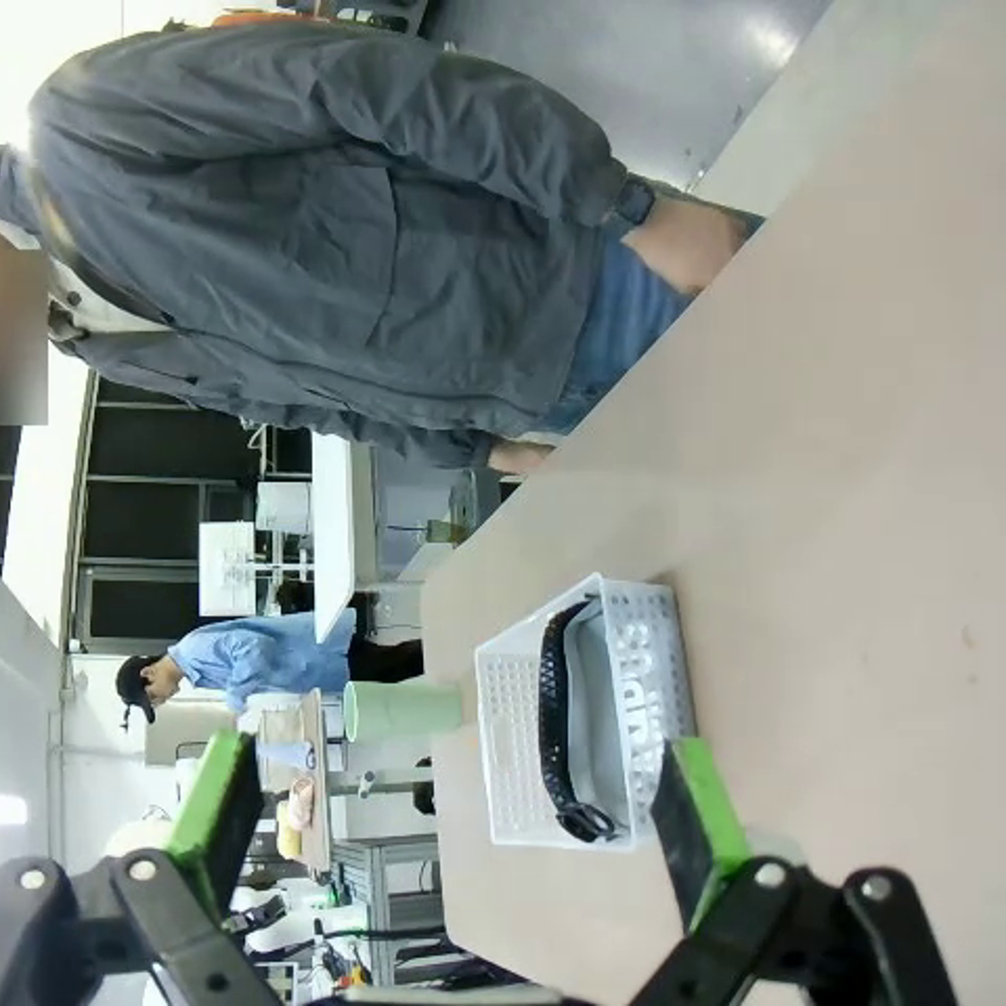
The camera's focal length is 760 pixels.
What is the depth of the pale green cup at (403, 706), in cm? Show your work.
Physical size ≈ 7.5 cm
Edges: (403, 684), (403, 736)
Apparent size = 736 - 684 = 52 px
Depth = focal length × physical size / apparent size = 760 × 7.5 / 52 = 109.6 cm
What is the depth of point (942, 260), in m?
0.323
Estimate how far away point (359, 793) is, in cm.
251.3
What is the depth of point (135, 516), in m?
5.380
